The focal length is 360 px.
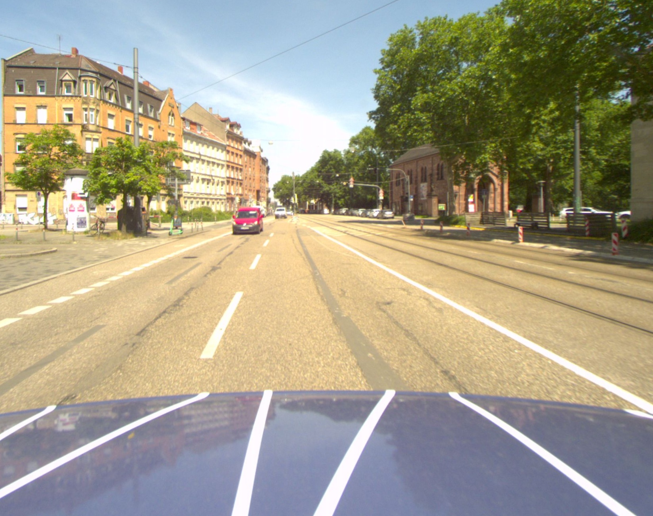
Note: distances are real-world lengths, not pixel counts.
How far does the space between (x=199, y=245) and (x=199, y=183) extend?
158 ft

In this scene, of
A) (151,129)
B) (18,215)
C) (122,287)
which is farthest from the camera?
(151,129)

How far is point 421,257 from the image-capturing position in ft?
41.7

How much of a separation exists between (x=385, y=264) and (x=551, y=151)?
168ft

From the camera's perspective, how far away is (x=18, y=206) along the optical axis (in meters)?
36.1

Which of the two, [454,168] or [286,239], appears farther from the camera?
[454,168]

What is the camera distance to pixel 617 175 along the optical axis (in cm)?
6539

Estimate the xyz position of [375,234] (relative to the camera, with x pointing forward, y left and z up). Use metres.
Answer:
(22.88, -2.75, 1.53)

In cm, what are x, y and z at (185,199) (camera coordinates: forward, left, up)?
(5624, 2357, 956)

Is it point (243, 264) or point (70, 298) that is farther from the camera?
point (243, 264)

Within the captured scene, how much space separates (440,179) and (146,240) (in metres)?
46.3

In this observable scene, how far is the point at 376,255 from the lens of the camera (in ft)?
41.9

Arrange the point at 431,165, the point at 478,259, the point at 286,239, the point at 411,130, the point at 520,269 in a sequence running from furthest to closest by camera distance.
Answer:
the point at 431,165 → the point at 411,130 → the point at 286,239 → the point at 478,259 → the point at 520,269

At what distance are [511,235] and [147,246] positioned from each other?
69.9 ft

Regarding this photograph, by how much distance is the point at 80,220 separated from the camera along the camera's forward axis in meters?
20.1

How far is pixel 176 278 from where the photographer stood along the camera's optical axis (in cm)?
876

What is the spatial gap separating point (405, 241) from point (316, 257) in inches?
285

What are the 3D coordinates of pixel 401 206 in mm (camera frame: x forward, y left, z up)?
(66251, -12563, 9339)

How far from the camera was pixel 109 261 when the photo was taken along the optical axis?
11795 mm

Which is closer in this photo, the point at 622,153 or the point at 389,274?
the point at 389,274

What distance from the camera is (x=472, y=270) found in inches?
410

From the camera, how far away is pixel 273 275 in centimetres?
906

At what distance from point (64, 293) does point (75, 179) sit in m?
16.8
